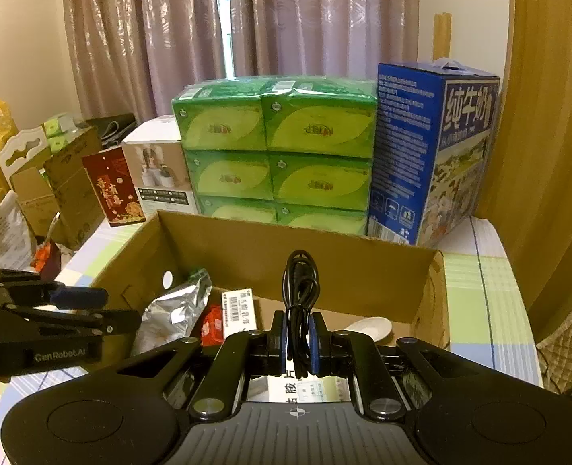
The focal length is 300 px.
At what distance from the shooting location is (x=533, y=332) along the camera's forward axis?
2.215 ft

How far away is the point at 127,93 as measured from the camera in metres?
1.342

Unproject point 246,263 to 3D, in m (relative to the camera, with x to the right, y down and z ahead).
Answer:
(-0.049, 0.037, 0.368)

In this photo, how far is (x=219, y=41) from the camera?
1.129 metres

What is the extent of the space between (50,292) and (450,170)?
46.9 cm

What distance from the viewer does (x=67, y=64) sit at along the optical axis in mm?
1273

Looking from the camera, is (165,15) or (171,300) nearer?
(171,300)

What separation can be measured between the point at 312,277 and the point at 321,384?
0.467 ft

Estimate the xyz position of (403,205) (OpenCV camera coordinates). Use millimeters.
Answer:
(159, -38, 385)

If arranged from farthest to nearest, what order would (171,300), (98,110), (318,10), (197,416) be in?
(98,110), (318,10), (171,300), (197,416)

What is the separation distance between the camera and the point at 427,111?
29.3cm

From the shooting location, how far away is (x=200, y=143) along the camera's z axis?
0.405 meters

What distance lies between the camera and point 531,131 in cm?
37.9

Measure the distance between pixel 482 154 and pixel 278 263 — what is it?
0.393 metres

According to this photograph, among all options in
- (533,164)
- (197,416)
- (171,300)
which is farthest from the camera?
(533,164)

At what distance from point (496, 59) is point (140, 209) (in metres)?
0.722

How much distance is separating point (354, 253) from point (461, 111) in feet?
0.754

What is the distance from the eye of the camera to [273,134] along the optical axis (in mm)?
368

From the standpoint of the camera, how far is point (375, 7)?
0.917 meters

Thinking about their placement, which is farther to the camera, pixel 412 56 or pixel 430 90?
pixel 412 56

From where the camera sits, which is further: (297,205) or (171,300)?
(297,205)

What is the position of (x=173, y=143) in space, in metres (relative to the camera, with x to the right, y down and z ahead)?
(-0.168, -0.134, 0.414)
